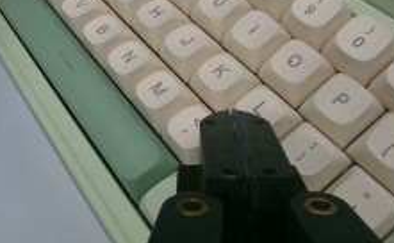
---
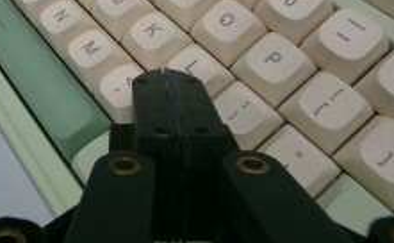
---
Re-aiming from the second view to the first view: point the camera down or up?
Up
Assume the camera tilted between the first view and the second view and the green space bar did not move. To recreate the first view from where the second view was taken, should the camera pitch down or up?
Up
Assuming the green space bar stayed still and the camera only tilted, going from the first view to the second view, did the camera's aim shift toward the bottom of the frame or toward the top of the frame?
Toward the bottom of the frame
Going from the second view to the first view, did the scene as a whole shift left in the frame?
No
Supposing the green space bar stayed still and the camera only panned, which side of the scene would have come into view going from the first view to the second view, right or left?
Right
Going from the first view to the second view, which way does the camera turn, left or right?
Right
